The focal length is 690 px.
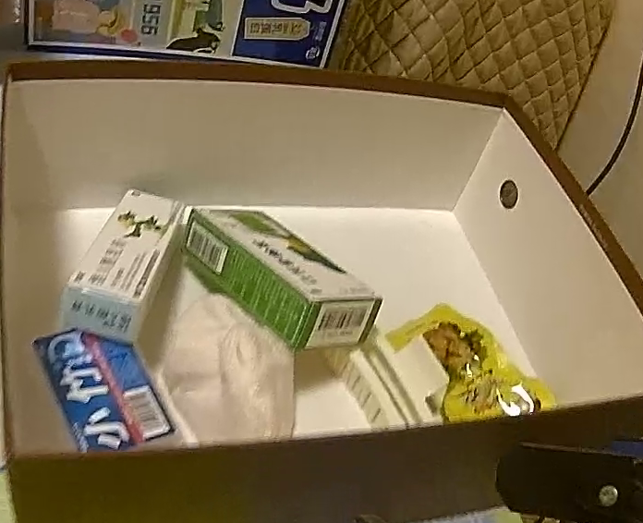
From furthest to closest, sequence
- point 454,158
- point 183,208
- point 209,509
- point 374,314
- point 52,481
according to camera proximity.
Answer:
1. point 454,158
2. point 183,208
3. point 374,314
4. point 209,509
5. point 52,481

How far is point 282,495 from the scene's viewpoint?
268 mm

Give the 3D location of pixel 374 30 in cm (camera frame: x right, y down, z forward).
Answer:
(6.3, -23.8, 68.9)

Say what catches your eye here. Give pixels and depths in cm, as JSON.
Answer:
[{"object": "yellow snack pouch", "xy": [474, 369], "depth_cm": 42.0}, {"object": "green carton", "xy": [280, 276], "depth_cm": 35.4}, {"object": "white crumpled bag", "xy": [229, 373], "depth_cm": 30.8}, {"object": "white carton", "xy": [123, 262], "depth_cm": 34.8}, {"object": "quilted chair", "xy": [474, 4], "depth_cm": 71.7}, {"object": "blue packet", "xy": [104, 396], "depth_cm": 31.3}]

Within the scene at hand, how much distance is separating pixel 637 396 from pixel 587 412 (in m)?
0.034

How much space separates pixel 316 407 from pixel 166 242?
4.97 inches

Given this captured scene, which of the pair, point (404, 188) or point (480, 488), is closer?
point (480, 488)

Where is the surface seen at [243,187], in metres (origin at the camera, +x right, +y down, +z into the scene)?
(-0.052, -0.051, 0.469)

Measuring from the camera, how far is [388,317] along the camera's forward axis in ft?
1.497

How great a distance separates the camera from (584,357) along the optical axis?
1.370 ft

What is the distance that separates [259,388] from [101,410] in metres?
0.077

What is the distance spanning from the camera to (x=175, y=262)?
0.428 m

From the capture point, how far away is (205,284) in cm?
42.3

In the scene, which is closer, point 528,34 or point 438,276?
point 438,276

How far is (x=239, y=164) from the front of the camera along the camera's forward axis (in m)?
0.452

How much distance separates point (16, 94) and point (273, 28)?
0.975 ft

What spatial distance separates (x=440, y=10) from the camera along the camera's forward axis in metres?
0.700

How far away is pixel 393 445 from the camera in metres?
0.256
